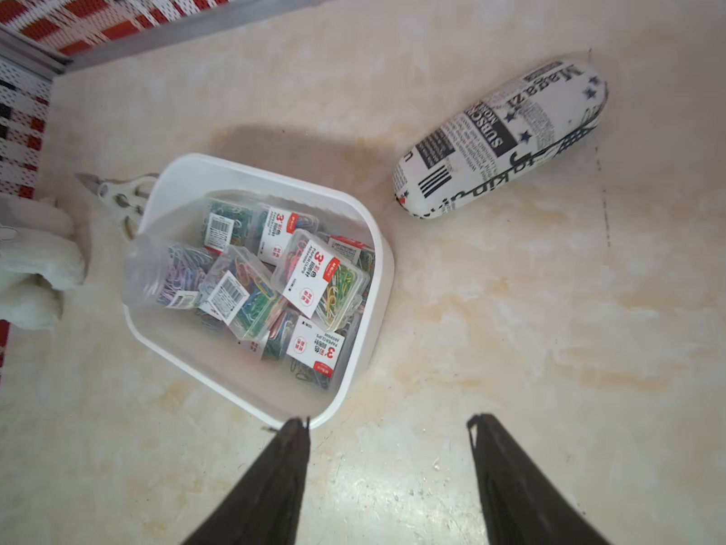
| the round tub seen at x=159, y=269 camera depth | 282 mm |
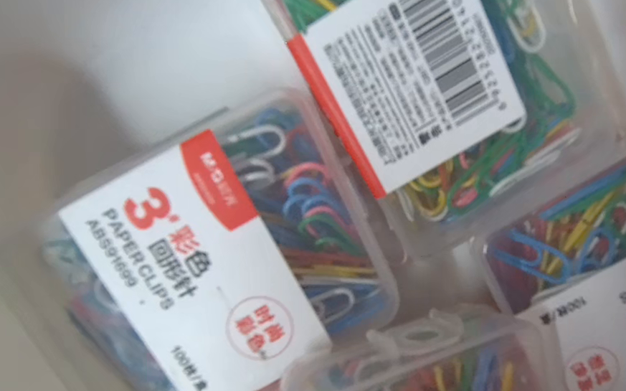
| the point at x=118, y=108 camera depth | 130 mm |
